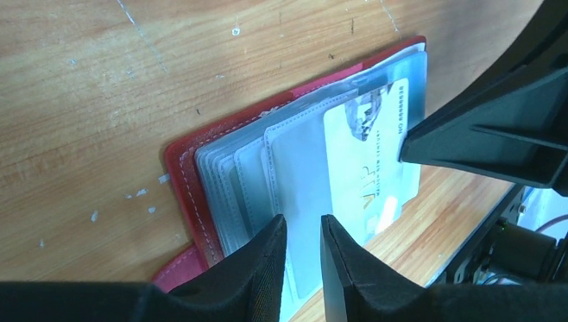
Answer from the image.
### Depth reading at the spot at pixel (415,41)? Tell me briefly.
That's 0.203 m.

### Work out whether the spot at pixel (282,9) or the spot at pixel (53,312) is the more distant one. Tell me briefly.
Probably the spot at pixel (282,9).

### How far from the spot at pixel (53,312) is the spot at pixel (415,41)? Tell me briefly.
Looks like 0.209 m.

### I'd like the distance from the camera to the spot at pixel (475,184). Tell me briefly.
About 0.354 m.

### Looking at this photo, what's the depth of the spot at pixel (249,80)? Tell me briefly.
Estimated at 0.141 m.

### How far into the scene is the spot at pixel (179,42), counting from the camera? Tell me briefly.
0.119 m or so.

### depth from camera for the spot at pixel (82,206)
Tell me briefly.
That's 0.112 m.

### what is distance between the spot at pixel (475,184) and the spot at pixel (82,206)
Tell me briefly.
0.346 m

